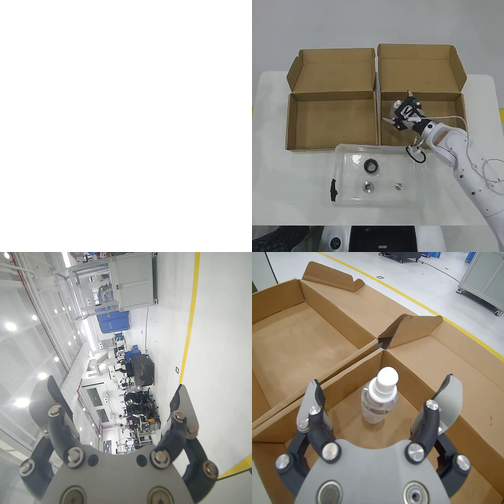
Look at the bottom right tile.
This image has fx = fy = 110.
Operator: Depth estimate for the spot at (x=345, y=258), please. I need it in m.
Robot: About 2.384 m.
Operator: Depth estimate for the spot at (x=393, y=335), please. I need it in m.
Robot: About 0.197 m.
Operator: Depth estimate for the spot at (x=262, y=379), please. I need it in m.
Robot: About 0.215 m.
Operator: Depth estimate for the spot at (x=397, y=356), please. I need it in m.
Robot: About 0.188 m.
Operator: Depth estimate for the spot at (x=393, y=306), please. I need it in m.
Robot: About 0.384 m.
